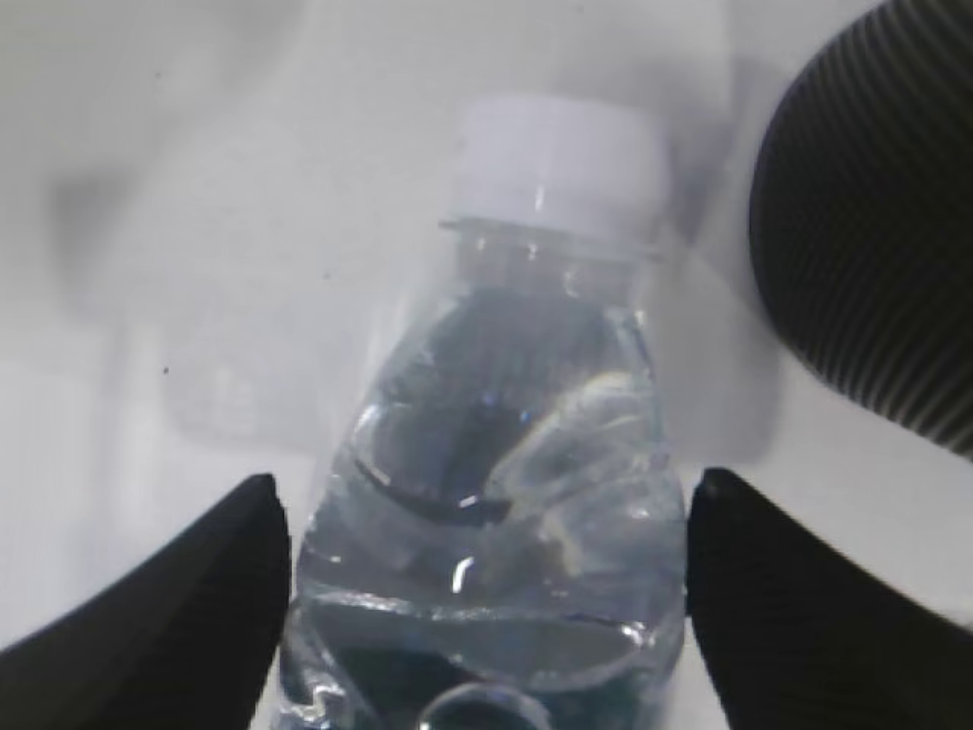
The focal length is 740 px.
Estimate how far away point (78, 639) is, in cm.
7.4
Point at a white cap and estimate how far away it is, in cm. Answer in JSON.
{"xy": [552, 163], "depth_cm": 13.9}
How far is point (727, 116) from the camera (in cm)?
13.6
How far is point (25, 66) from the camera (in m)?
0.145
